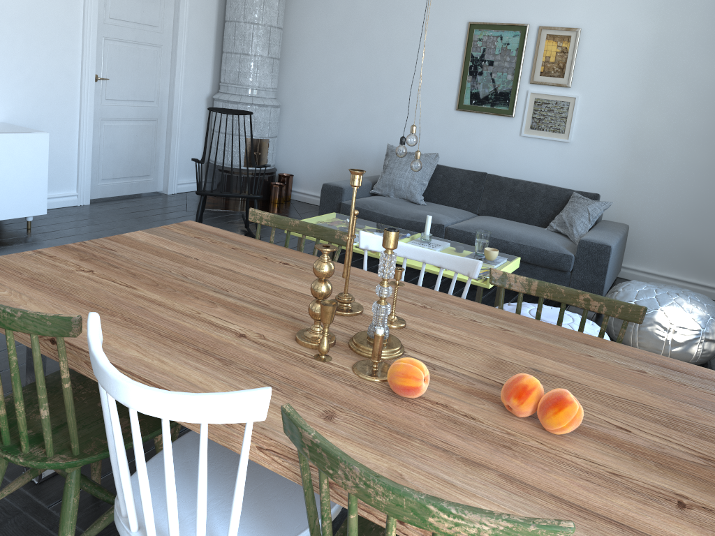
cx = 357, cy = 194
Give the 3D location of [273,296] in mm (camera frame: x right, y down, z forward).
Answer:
(-247, 300, 1804)

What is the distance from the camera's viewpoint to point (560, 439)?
122 centimetres

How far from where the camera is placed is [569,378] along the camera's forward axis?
1.49 metres

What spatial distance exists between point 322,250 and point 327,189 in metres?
3.80

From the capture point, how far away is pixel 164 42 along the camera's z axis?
6.03 m

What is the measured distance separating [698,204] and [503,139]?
167cm

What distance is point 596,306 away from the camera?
6.05 feet

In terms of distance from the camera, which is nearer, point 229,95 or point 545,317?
point 545,317

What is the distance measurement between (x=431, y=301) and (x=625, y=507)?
0.94 meters

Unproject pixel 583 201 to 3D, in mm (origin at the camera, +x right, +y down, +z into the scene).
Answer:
(1742, 51, 4741)

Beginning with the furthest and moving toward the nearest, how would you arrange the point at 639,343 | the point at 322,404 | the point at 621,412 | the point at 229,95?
the point at 229,95 > the point at 639,343 > the point at 621,412 > the point at 322,404

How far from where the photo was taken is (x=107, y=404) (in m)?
1.17

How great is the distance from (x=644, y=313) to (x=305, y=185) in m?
5.24

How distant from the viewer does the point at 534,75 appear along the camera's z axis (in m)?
5.42

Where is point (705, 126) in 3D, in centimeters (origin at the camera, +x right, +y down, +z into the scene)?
(273, -53, 482)

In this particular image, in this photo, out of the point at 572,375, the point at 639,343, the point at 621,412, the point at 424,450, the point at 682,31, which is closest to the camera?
the point at 424,450

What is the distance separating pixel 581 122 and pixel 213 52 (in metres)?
3.79

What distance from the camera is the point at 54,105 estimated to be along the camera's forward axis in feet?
16.7

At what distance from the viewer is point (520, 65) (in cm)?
547

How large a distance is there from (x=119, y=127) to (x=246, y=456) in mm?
5237

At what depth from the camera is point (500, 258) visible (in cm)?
1201

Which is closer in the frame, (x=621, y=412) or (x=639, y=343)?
(x=621, y=412)
